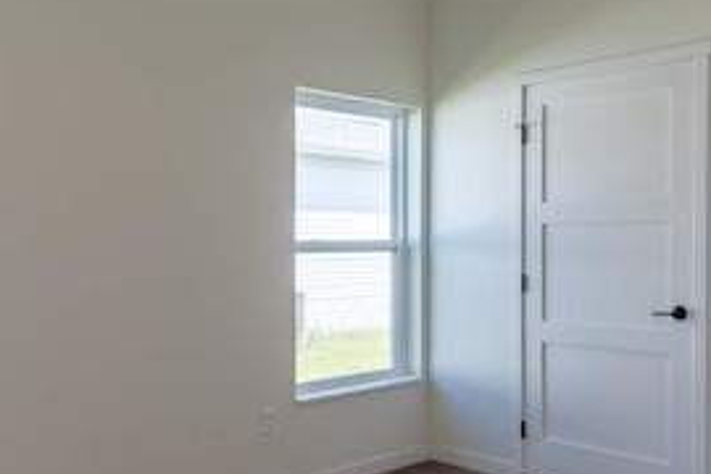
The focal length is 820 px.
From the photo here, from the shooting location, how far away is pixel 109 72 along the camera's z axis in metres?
3.52

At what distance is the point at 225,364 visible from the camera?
3.86 metres

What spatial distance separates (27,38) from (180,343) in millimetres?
1357

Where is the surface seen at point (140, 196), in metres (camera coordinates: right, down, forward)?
(-0.90, -0.16, 3.60)

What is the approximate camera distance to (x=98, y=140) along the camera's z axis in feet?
11.4

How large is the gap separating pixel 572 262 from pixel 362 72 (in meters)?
1.50

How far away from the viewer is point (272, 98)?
4.08 m

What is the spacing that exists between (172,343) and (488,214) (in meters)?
1.86

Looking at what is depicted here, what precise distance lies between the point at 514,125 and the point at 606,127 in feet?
1.79

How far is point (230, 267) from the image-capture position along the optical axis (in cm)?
390

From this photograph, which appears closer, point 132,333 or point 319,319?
point 132,333

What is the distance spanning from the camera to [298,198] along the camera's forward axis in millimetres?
4321

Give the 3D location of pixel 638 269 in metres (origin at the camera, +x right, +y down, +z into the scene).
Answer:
(1.35, 0.16, 3.82)

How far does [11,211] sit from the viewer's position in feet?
10.6

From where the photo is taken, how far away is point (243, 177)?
13.0 feet

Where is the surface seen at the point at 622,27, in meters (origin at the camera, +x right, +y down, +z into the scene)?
(1.27, -0.97, 3.92)

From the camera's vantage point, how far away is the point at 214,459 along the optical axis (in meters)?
3.80

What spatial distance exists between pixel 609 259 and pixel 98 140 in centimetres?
238

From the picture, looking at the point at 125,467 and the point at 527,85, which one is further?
the point at 527,85

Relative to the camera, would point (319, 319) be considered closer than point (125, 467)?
No

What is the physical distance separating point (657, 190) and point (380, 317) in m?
1.73
